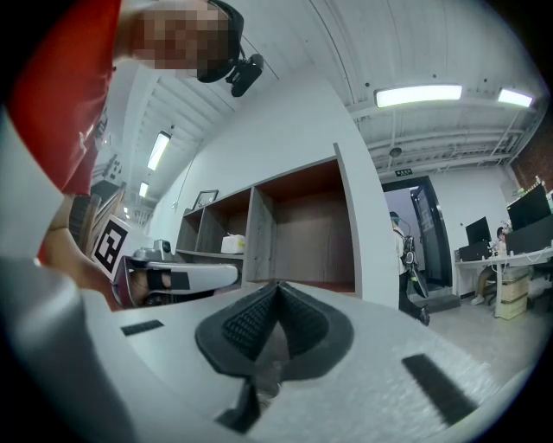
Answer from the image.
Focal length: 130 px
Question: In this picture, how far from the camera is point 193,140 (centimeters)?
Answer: About 191.5 cm

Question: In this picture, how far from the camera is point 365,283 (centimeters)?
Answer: About 26.1 cm

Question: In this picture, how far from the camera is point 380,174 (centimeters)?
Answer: About 227.2 cm

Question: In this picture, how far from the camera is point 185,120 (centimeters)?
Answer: About 151.2 cm

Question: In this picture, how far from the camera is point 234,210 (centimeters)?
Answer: About 58.2 cm

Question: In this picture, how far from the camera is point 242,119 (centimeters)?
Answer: About 109.3 cm

